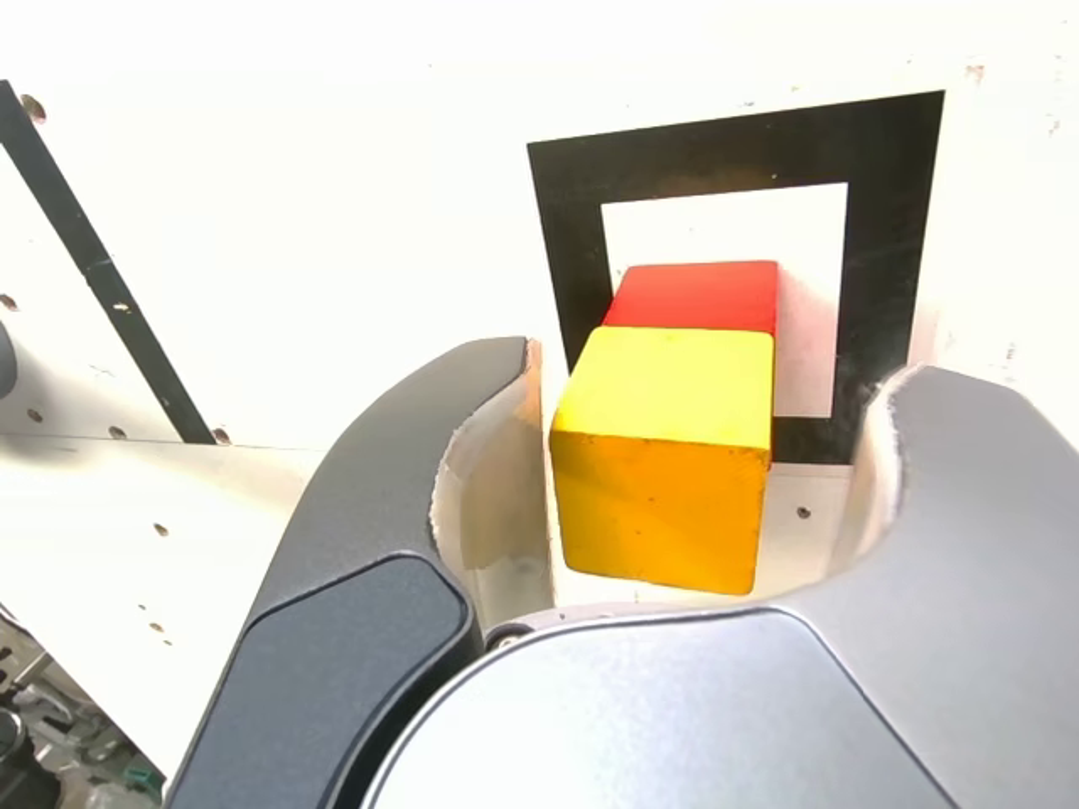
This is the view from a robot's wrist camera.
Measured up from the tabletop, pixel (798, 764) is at 14.6 cm.
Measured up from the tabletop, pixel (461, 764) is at 15.2 cm.
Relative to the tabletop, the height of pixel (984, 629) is 13.0 cm.
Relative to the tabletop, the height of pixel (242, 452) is 0.0 cm.
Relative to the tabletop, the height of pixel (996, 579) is 12.4 cm.
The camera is 17.4 cm above the tabletop.
